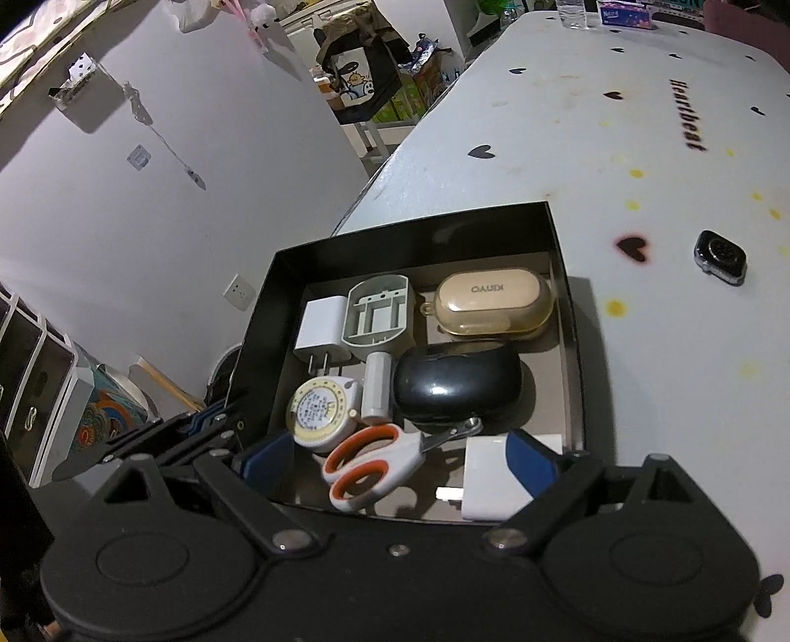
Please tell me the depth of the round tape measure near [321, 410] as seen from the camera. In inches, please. about 9.2 inches
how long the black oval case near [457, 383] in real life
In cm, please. about 7.6 centimetres
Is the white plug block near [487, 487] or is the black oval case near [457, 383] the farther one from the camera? the black oval case
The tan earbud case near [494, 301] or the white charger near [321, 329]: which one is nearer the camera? the tan earbud case
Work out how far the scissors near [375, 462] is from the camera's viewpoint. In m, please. about 0.189 metres
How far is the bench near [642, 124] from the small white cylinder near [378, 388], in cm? about 40.1 centimetres
